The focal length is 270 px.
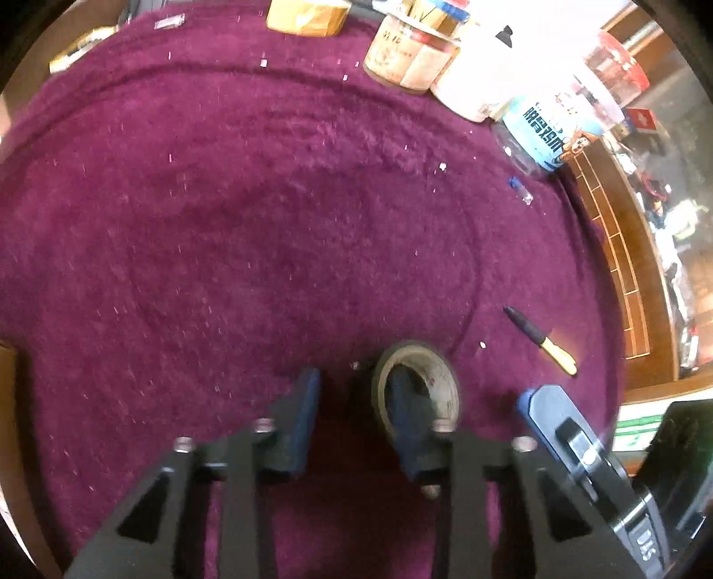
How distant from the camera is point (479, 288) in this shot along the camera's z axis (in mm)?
177

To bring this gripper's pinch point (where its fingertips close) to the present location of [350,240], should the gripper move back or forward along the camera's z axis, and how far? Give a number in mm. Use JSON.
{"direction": "forward", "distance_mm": 22}

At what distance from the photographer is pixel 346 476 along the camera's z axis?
11.7 centimetres

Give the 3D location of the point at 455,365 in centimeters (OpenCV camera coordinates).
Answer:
(6.1, 4.0, 15.4)

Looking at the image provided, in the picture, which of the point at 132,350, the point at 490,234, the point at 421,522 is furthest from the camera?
the point at 490,234

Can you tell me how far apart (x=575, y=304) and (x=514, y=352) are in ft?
0.45

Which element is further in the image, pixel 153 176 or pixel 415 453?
pixel 153 176

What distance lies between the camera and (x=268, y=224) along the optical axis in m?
0.14

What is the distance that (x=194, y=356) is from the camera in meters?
0.11

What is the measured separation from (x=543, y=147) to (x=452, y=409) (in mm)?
295

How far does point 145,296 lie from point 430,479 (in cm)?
14.3

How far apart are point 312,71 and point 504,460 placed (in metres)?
0.31

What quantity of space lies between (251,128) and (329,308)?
0.14 m

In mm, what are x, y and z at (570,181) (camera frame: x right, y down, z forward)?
(308, -170, 274)

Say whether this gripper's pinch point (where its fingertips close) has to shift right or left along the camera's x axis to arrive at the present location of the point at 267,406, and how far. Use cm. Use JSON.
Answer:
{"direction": "left", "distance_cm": 4.0}

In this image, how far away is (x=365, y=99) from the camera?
198 millimetres

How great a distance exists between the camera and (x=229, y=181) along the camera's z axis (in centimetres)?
13.7

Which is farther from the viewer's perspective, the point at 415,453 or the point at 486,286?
the point at 486,286

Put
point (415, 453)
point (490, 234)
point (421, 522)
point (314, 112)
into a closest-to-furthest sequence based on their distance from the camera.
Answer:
point (415, 453)
point (421, 522)
point (314, 112)
point (490, 234)

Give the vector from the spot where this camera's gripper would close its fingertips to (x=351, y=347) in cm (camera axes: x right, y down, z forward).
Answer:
(-0.1, -1.1, 0.6)

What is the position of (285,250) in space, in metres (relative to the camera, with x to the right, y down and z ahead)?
(-0.036, -0.025, 0.138)

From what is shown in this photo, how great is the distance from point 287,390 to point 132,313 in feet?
0.29

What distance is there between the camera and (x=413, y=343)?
130 mm

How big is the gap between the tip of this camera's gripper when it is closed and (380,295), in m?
0.04

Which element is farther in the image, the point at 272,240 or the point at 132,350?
the point at 272,240

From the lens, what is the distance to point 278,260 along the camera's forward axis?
13.5 cm

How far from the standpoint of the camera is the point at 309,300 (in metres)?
0.14
